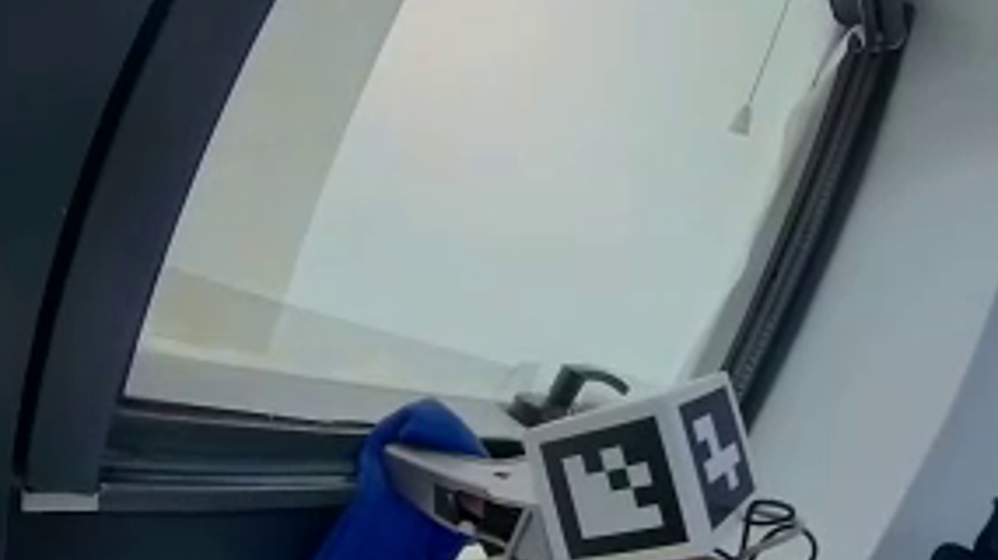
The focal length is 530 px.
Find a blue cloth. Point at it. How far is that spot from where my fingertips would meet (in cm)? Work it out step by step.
Where the fingertips would meet: pixel (549, 540), depth ≈ 11.0 cm
Blue cloth: pixel (383, 537), depth ≈ 29.2 cm
Ahead = object depth − fingertip depth = 29.2 − 11.0 = 18.2 cm
Right of the fingertips ≈ -8.4 cm
Down from the fingertips ≈ 8.8 cm
Total distance = √(ahead² + right² + down²) = √(18.2² + (-8.4)² + 8.8²) = 21.9 cm
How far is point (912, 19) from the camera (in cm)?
75.5
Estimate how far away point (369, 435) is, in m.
0.303
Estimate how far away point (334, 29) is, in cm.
26.3
